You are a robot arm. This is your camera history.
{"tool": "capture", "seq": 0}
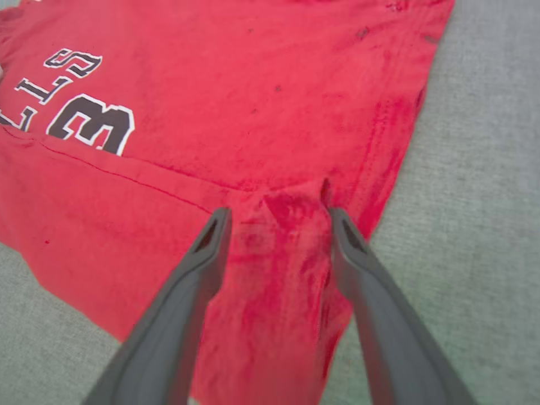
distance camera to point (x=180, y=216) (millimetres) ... 138
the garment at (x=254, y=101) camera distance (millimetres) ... 158
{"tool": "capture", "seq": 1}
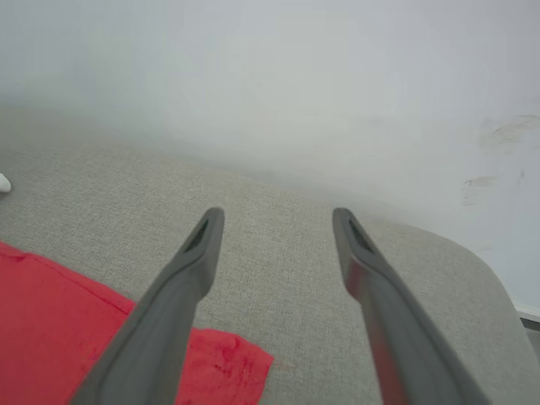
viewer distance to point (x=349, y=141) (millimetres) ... 460
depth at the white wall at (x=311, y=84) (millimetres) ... 412
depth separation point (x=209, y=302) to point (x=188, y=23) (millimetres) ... 158
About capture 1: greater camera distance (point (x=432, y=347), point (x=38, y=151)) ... point (x=38, y=151)
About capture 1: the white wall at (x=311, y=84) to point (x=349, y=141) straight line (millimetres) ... 114
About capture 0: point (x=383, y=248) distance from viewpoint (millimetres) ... 117
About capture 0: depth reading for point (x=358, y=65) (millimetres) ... 151
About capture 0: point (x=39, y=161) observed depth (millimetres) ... 177
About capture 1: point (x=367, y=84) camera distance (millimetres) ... 395
